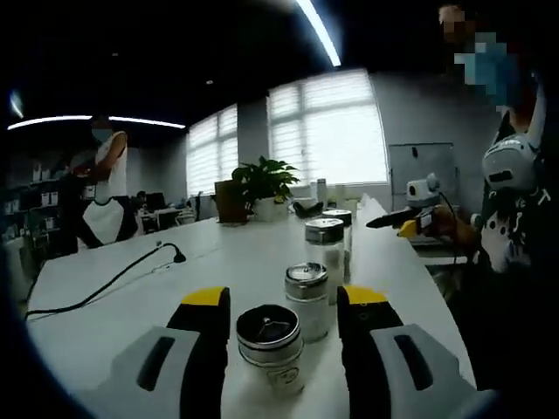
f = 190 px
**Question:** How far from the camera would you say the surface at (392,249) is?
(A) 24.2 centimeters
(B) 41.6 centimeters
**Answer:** B

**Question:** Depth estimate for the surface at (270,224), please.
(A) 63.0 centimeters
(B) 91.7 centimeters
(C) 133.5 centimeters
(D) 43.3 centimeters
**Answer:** B

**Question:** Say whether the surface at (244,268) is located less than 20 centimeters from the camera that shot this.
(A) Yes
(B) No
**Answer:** B

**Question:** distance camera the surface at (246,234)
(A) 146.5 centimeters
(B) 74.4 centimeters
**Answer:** B

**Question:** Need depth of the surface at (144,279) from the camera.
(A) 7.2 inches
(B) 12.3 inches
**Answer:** B

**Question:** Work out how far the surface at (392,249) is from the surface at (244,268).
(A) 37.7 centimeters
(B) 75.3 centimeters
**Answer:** A

